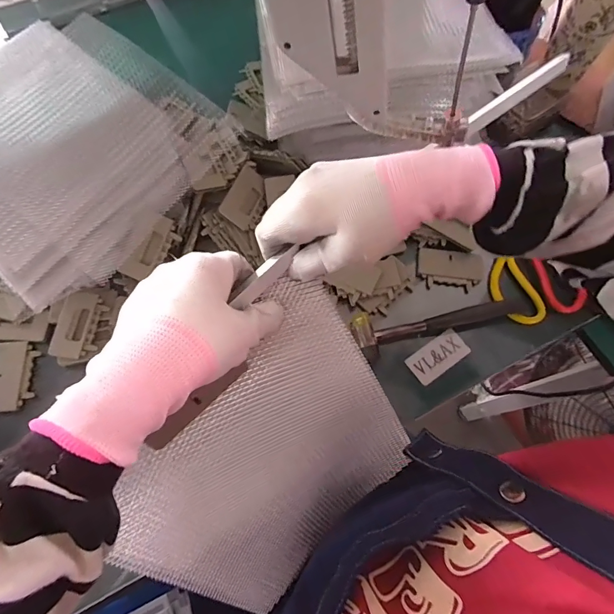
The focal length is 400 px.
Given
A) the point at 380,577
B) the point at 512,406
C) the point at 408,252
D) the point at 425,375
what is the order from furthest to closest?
the point at 512,406 > the point at 408,252 > the point at 425,375 > the point at 380,577

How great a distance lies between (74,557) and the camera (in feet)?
0.568

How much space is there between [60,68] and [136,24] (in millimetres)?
325

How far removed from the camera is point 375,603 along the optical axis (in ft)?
0.768

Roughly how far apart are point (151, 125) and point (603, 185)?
48.5 centimetres

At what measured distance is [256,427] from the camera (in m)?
0.387

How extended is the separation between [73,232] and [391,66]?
1.350 ft

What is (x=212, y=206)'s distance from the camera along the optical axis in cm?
52.6

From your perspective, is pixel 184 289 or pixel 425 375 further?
pixel 425 375

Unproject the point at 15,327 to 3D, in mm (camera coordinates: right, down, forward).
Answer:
(-379, 27, 516)

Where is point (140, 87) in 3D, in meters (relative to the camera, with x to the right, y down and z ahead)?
(-0.212, -0.279, 0.504)

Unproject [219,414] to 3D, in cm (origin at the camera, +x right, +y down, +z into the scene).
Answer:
(-8.2, 10.0, 36.9)

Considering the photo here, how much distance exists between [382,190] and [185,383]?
16.0 centimetres

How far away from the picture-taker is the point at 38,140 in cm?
49.3

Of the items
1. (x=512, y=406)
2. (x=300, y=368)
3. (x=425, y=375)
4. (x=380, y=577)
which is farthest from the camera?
(x=512, y=406)

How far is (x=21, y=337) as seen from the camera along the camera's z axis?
512 millimetres

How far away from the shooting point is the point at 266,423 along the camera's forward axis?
0.389 m

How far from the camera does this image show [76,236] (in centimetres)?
46.1

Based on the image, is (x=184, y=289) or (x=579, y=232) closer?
(x=184, y=289)

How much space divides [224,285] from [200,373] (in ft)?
0.192

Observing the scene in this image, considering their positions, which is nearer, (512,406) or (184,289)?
(184,289)

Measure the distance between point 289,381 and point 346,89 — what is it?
25.2 cm

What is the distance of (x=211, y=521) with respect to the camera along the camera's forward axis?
373mm
